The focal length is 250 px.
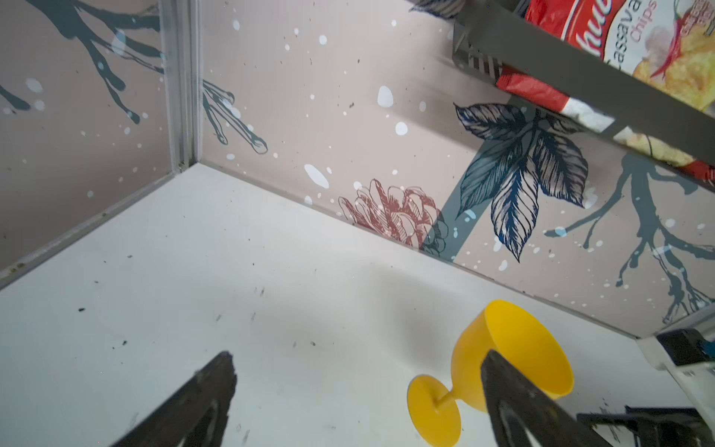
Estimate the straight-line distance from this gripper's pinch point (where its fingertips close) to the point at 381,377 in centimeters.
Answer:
27.8

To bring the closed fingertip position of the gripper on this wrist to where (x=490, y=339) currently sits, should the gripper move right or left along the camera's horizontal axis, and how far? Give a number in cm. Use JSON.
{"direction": "right", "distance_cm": 11.8}

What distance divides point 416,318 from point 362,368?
0.439 feet

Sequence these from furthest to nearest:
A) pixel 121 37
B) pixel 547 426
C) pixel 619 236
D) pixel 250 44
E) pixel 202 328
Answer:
pixel 619 236 → pixel 250 44 → pixel 121 37 → pixel 202 328 → pixel 547 426

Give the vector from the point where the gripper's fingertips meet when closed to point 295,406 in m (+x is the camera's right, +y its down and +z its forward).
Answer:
(-0.065, 0.142, 0.179)

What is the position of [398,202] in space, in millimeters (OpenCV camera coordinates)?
(93, -31, 553)

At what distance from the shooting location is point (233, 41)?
43.2 centimetres

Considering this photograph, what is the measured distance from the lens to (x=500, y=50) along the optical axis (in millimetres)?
259

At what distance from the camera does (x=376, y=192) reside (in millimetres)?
547

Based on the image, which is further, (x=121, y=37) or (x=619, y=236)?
(x=619, y=236)

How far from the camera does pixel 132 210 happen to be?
377 mm

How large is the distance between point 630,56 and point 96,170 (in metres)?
0.708

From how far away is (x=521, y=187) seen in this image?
1.656 feet

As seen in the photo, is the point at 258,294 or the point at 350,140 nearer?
the point at 258,294

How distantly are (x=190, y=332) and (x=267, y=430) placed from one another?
132mm

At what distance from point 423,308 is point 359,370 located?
0.166m

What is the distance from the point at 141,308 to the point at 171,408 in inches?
11.89

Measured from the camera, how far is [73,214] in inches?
14.37

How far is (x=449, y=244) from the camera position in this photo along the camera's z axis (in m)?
0.589

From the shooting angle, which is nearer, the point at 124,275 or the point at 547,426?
the point at 547,426

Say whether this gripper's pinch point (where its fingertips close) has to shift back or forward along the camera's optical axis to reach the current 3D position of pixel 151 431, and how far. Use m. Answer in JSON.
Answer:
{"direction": "back", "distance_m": 0.033}

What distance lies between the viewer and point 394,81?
437 millimetres

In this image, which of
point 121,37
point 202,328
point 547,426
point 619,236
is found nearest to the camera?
point 547,426

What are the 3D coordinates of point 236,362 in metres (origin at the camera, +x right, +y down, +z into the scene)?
(-0.135, 0.153, 0.284)

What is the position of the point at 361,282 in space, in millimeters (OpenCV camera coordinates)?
(10, 105, 435)

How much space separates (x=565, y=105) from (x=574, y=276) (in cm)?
48.5

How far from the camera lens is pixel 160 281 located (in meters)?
0.318
